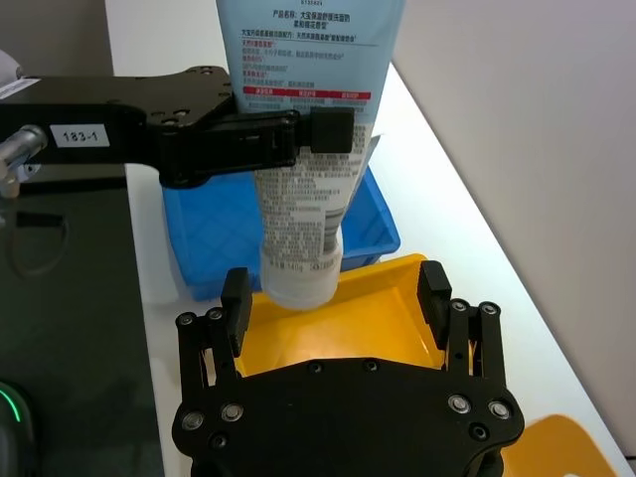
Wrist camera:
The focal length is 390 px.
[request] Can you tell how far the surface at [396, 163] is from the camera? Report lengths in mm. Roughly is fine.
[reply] 633 millimeters.
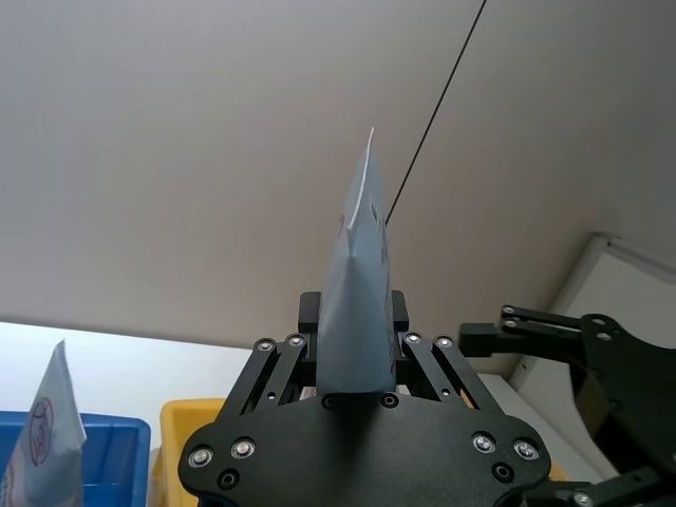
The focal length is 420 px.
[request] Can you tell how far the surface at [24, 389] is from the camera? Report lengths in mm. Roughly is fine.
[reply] 414 millimeters.
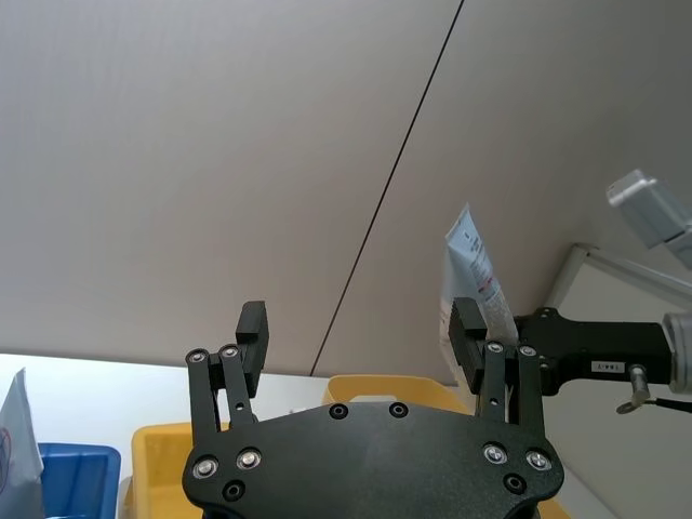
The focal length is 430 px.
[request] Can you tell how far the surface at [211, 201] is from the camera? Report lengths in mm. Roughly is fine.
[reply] 518 millimeters.
